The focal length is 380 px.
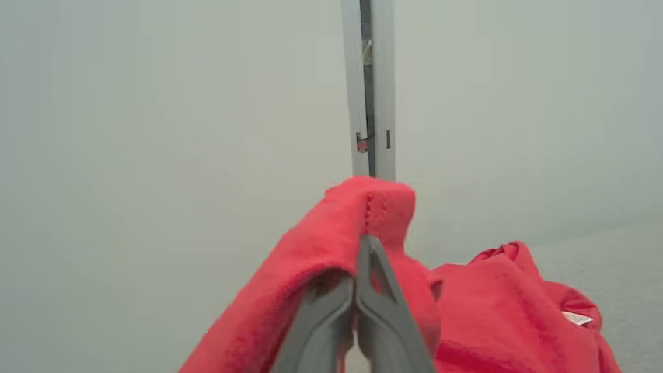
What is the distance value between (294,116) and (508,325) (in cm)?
49.5

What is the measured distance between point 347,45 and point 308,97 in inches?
4.27

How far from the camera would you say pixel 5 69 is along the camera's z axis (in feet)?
1.78

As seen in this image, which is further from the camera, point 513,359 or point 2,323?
point 2,323

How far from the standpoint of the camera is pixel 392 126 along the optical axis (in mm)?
717

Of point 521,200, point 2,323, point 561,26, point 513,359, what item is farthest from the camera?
point 521,200

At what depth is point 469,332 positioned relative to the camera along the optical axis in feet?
0.86

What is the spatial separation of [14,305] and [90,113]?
1.189 ft

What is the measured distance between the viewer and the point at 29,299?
635 mm

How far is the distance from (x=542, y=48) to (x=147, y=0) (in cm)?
69.3

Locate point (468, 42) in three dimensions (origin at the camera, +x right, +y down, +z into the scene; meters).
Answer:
(0.249, -0.261, 0.701)

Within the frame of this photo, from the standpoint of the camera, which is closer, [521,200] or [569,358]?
[569,358]

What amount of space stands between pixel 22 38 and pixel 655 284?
0.87 meters

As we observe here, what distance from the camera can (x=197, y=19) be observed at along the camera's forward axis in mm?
589

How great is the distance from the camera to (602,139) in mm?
831

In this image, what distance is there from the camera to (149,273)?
0.68m

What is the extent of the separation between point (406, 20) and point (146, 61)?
16.73 inches

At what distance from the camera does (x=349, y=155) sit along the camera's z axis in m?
0.71

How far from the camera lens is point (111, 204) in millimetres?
630

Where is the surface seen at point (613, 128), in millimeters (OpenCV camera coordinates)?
(629, -130, 829)

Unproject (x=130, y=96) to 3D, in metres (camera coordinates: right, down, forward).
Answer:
(-0.307, -0.137, 0.596)

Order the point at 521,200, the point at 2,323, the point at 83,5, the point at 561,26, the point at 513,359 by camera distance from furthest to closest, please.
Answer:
the point at 521,200 > the point at 561,26 > the point at 2,323 > the point at 83,5 > the point at 513,359
